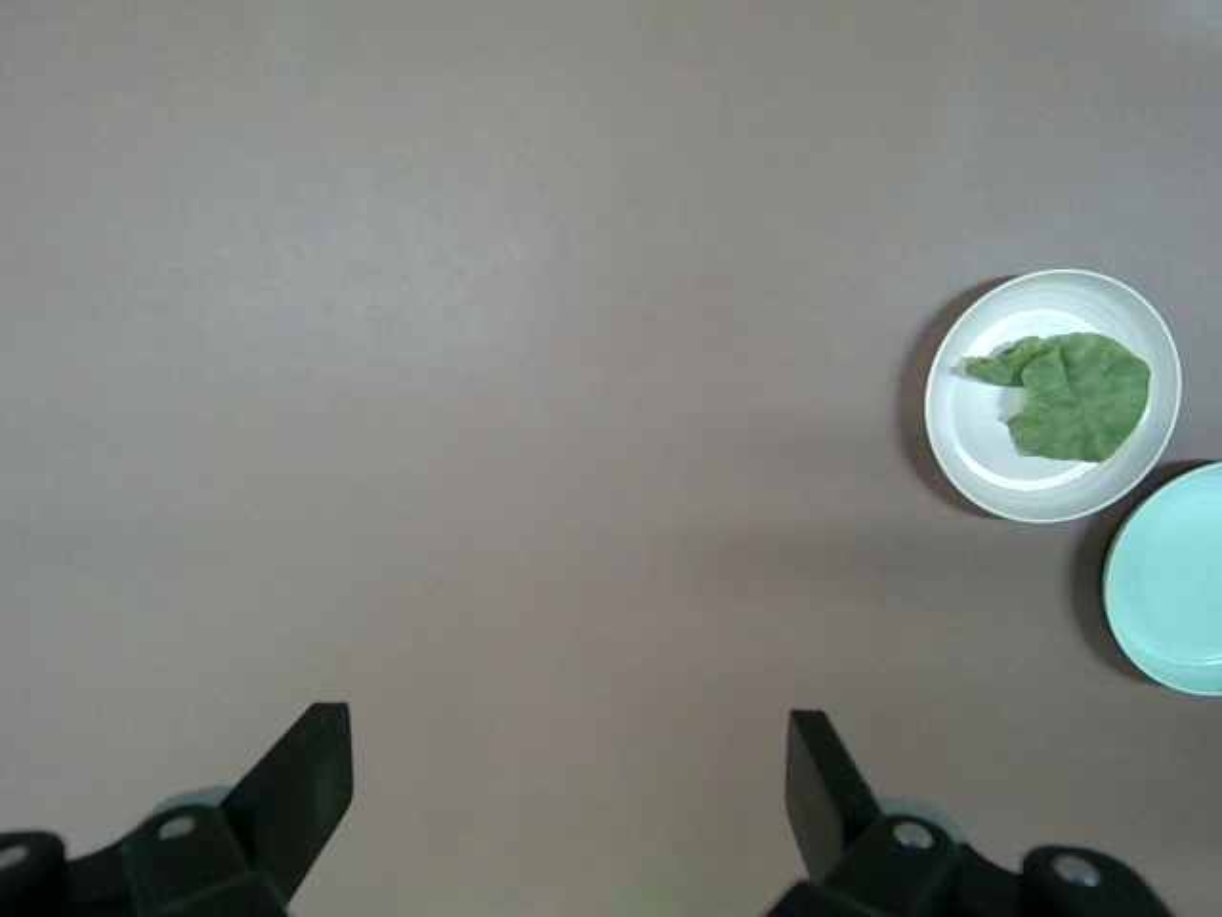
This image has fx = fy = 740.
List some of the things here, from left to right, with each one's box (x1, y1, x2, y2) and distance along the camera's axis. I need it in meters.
white bowl: [924, 269, 1182, 523], 0.593 m
green lettuce leaf: [966, 332, 1149, 462], 0.580 m
turquoise plate: [1104, 464, 1222, 695], 0.609 m

